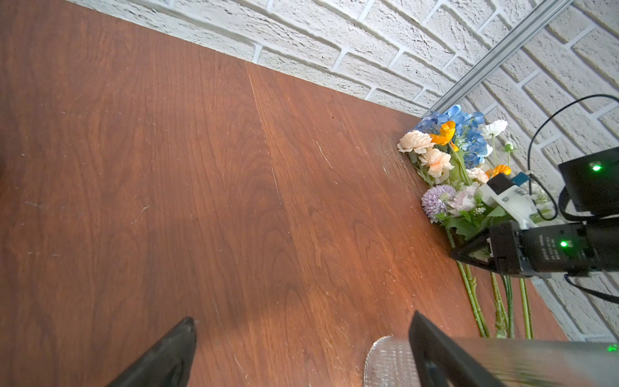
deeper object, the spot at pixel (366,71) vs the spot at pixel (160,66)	spot at pixel (366,71)
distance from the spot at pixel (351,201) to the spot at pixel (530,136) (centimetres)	53.8
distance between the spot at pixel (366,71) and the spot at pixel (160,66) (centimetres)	41.1
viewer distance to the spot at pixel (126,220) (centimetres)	18.6
